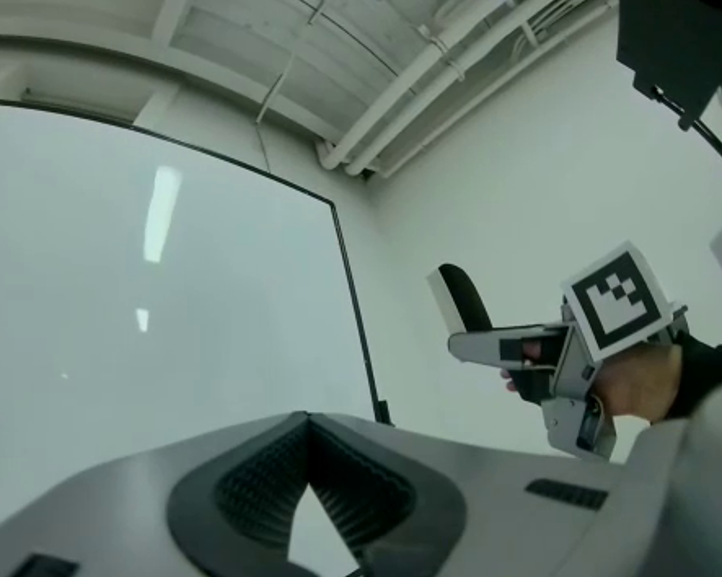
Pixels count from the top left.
Pixel (341, 224) is at a depth of 1.39 m.
The estimated depth of pixel (514, 181) from the camera is 1.25 m.
From the viewpoint of this photo, pixel (248, 271) is 0.42 m away.
Out of pixel (83, 263) and pixel (268, 110), the one further from the camera is pixel (268, 110).
Comparing pixel (510, 199) and pixel (103, 294), the more distant object is pixel (510, 199).
